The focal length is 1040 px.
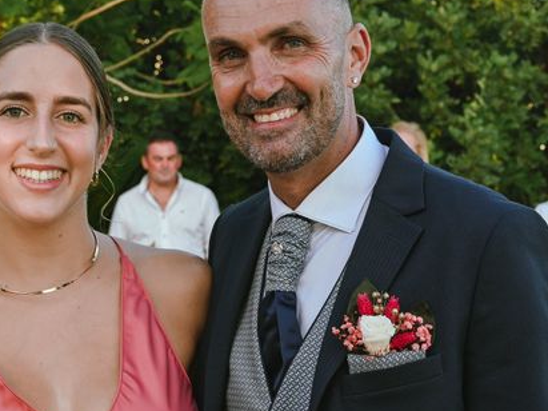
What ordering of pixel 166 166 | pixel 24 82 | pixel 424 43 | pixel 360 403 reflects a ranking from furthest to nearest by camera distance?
pixel 424 43, pixel 166 166, pixel 24 82, pixel 360 403

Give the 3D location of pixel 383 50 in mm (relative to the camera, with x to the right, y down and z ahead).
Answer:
(861, -1223, 8176)

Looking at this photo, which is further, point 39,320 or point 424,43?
point 424,43

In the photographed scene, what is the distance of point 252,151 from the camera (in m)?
2.54

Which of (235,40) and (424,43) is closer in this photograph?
(235,40)

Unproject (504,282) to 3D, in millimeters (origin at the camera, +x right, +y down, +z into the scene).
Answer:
(490, 163, 2212)

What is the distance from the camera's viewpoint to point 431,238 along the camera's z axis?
92.8 inches

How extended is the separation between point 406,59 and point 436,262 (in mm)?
6788

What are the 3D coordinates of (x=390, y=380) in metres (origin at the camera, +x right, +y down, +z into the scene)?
(0.25, 0.38, 2.25)

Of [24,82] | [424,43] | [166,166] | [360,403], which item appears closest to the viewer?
[360,403]

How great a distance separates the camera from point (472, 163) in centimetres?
826

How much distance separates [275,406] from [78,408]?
1.94 feet

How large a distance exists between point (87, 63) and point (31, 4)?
18.4 feet

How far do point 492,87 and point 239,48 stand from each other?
20.5 ft

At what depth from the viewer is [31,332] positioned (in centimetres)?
276

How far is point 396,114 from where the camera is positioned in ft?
29.5

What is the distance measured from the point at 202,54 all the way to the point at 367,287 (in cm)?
551

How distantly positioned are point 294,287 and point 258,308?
0.37 feet

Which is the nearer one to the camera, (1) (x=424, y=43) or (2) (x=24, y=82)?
(2) (x=24, y=82)

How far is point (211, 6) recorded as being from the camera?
259 centimetres

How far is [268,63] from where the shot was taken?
2496 mm

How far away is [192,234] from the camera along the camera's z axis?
25.0 feet

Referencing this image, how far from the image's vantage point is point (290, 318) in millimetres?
2451
